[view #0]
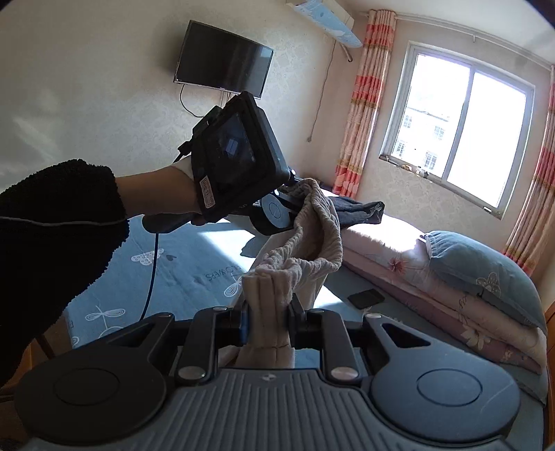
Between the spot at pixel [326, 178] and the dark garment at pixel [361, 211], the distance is 1.72 m.
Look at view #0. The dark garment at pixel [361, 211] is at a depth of 1.15 m.
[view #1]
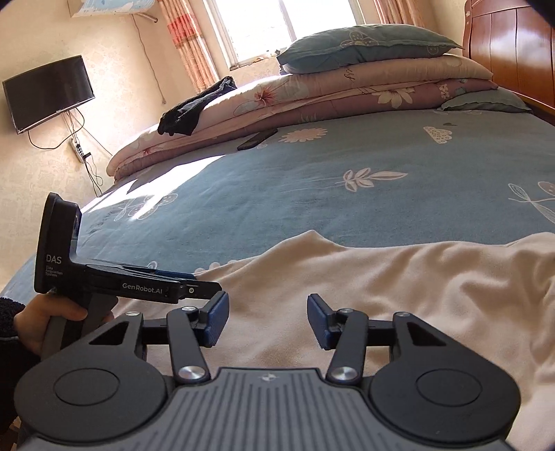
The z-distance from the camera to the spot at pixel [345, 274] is 0.24 m.
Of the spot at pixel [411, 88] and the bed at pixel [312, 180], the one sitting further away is the spot at pixel [411, 88].
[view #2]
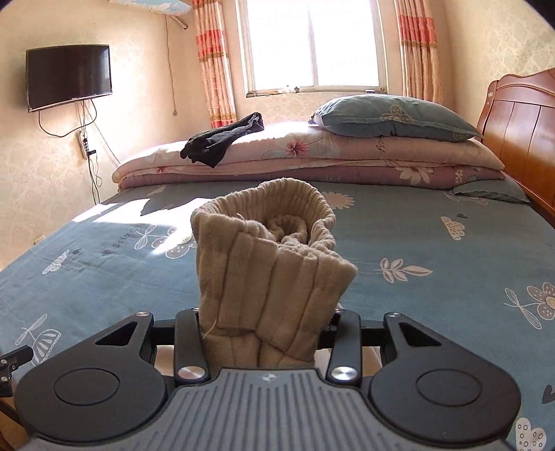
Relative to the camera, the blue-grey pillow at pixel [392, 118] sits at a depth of 0.77 m.
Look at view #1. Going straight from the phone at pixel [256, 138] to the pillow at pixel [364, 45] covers 0.51 m.
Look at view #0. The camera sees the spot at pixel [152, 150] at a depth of 1.53 m.
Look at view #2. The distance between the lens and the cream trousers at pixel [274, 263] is 0.09 m.
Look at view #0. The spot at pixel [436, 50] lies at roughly 1.64 m from the camera.
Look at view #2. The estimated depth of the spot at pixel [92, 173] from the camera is 1.50 m.
